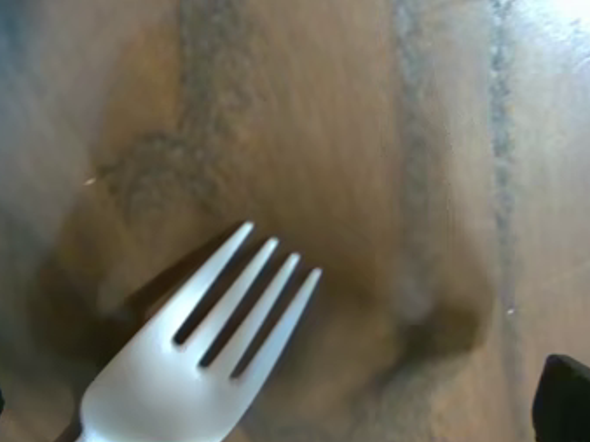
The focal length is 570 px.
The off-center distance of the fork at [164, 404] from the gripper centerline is 1.7 cm left.
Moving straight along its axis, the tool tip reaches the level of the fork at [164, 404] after 0.6 cm.
